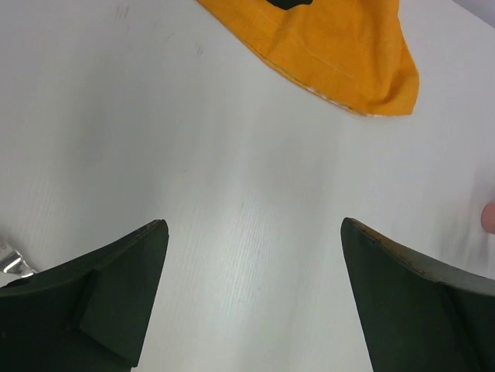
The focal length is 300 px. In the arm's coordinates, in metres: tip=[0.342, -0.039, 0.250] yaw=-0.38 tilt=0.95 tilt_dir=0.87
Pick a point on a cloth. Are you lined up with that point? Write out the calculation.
Cloth: pixel (343, 49)
Where the gripper would land, going straight down: (178, 205)
Error right in the picture ~ 0.237 m
Error up in the picture ~ 0.225 m
Picture right, in the arm's axes = (cos(yaw), sin(yaw)) = (cos(-0.38), sin(-0.38)) = (0.929, -0.371)
Picture up, in the arm's axes = (-sin(yaw), cos(yaw)) = (0.371, 0.929)
Move = error right * picture right + error up * picture up = 0.237 * (0.929, -0.371) + 0.225 * (0.371, 0.929) = (0.304, 0.121) m
Goal = tip + move = (0.342, -0.039) + (0.304, 0.121) = (0.646, 0.082) m
Distance to move = sqrt(0.304**2 + 0.121**2) = 0.327 m
Lined up (within 0.02 m)? 0.327 >= 0.02, so no
